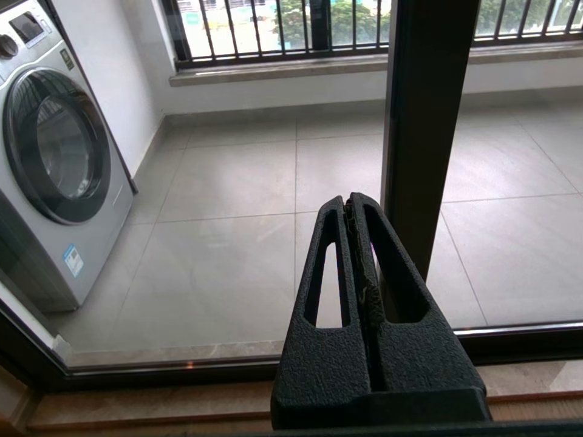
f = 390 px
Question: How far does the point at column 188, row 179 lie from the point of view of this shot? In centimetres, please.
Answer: Approximately 204.9cm.

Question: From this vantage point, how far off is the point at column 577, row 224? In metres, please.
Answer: Approximately 1.605m.

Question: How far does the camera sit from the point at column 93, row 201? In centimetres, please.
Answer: Approximately 151.6cm.

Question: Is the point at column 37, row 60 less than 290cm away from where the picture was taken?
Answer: Yes.

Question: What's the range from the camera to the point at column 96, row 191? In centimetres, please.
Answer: Approximately 153.4cm.

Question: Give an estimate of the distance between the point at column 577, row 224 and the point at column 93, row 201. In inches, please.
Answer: Approximately 78.1in.

